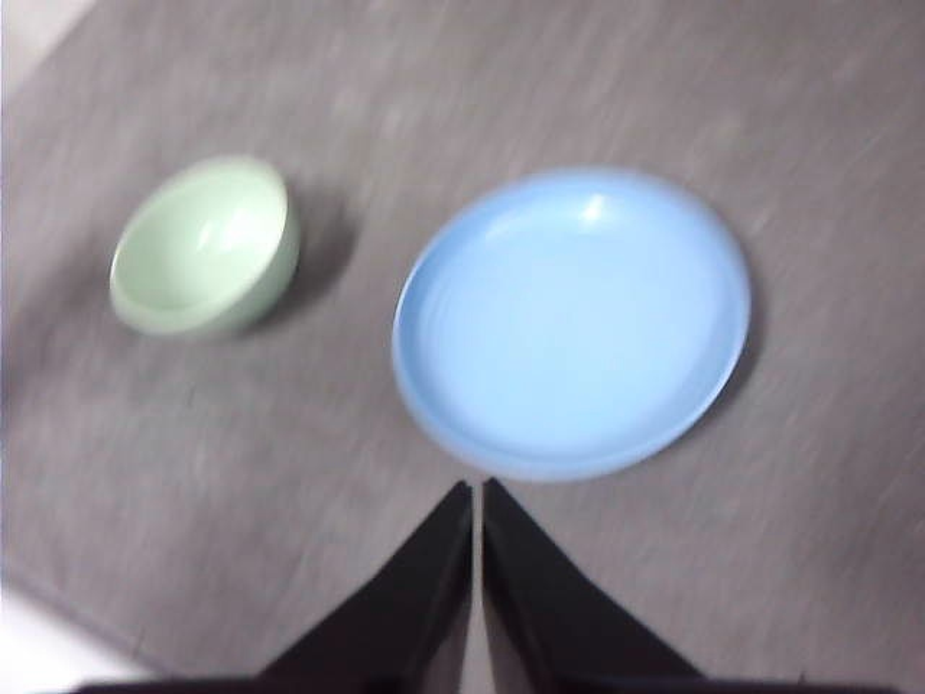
Operator: The blue plate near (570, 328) and the green bowl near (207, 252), which one is more close to the robot fingers?
Robot: blue plate
